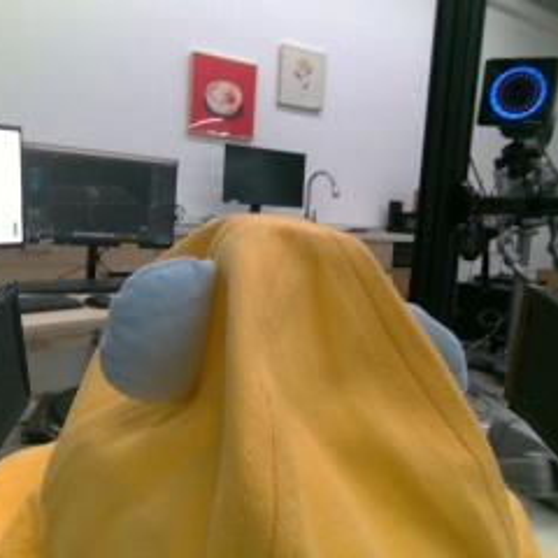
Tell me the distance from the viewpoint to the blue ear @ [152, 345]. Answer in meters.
0.127 meters
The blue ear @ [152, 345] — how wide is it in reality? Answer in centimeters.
2.5 centimeters
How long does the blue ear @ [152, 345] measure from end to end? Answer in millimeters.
36 millimeters
